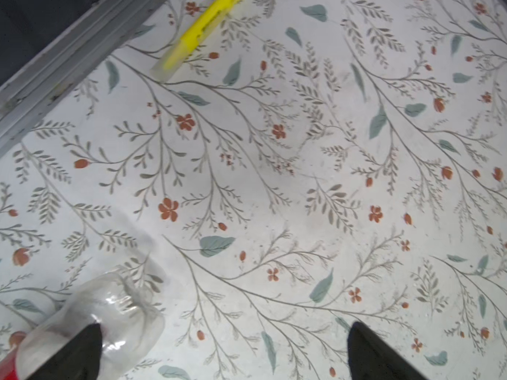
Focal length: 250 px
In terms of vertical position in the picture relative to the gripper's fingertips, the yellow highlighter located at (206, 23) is further up.
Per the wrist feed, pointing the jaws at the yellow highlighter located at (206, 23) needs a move up.
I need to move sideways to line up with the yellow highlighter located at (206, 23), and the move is 1.4 centimetres left.
